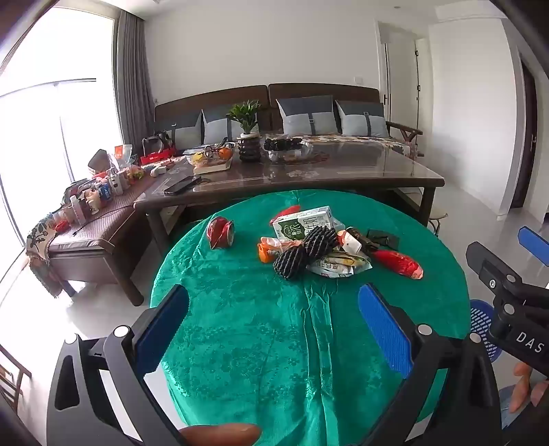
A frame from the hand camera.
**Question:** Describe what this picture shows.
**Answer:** A robot gripper is held over a round table with a green covering and a pile of assorted items, with a long brown table and a cushioned sofa behind it.

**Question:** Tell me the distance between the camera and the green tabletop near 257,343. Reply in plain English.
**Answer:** From the lens, the green tabletop near 257,343 is about 10.1 inches away.

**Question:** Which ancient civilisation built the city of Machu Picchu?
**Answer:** Machu Picchu was built by the Inca.

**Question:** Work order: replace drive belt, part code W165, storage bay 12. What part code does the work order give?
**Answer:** W165

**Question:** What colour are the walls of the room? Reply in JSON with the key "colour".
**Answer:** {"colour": "white"}

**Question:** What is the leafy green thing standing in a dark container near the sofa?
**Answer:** It is a potted plant.

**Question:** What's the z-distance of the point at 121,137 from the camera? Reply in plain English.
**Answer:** The camera is separated from the point at 121,137 by 60.9 inches.

